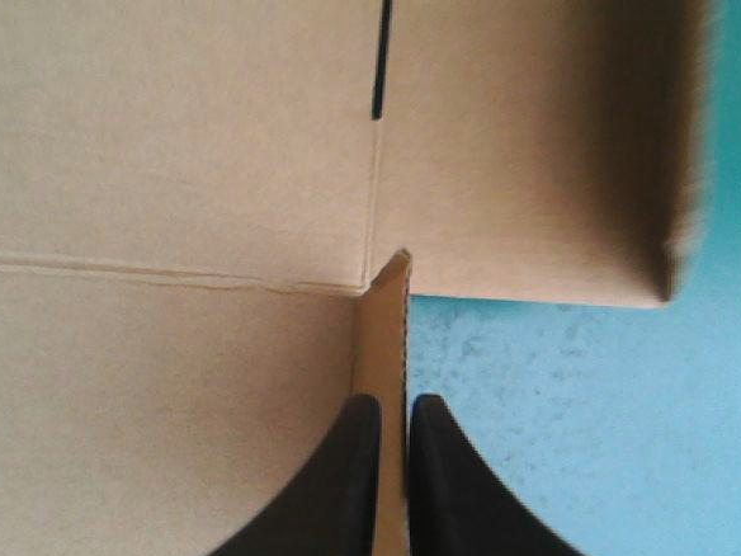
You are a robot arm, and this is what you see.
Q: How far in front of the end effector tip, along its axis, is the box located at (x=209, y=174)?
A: 0.112 m.
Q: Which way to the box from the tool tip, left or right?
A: Left, I think.
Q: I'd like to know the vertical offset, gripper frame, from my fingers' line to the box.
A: A correction of 0.029 m up.
